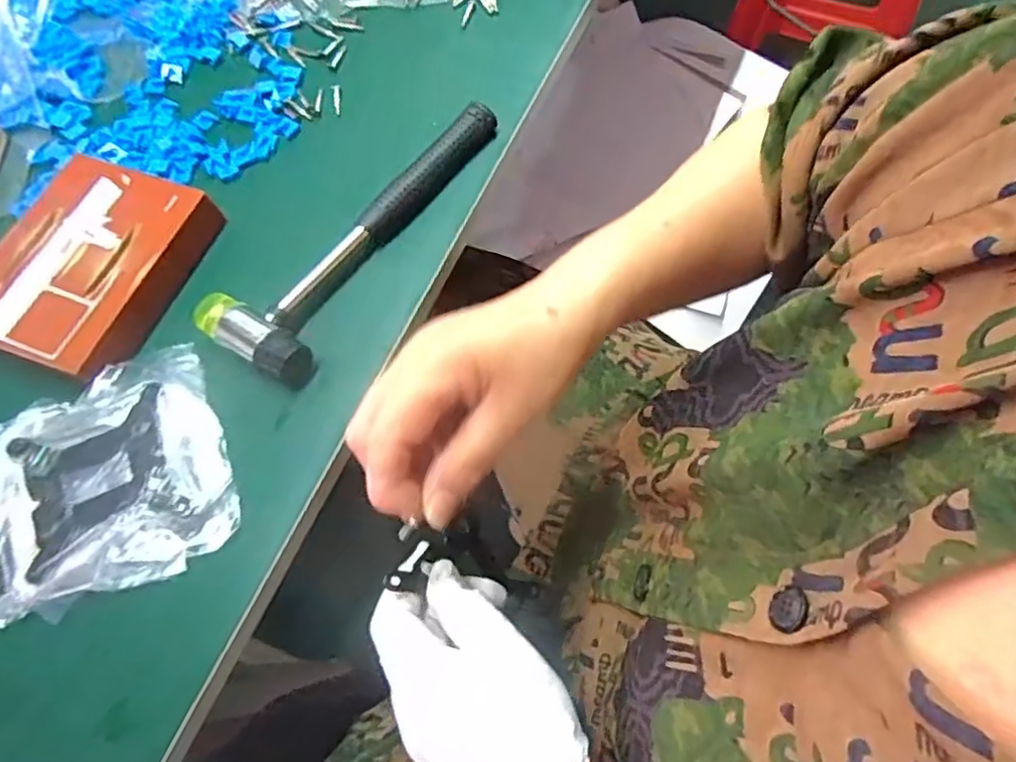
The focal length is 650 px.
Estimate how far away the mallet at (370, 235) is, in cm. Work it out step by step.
Edges: (477, 103), (267, 378)
Actual span: about 23.6 cm
Apparent span = sqrt((477 - 267)^2 + (378 - 103)^2) = 346 px
Depth = focal length * actual span / apparent span = 650 * 23.6 / 346 = 44.3 cm
